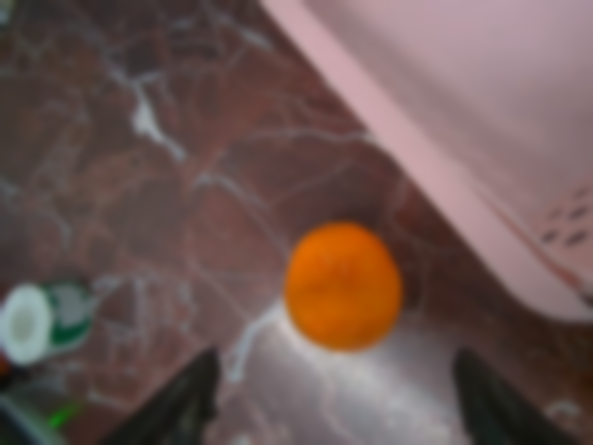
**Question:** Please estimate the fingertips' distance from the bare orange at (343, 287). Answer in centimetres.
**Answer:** 3.3

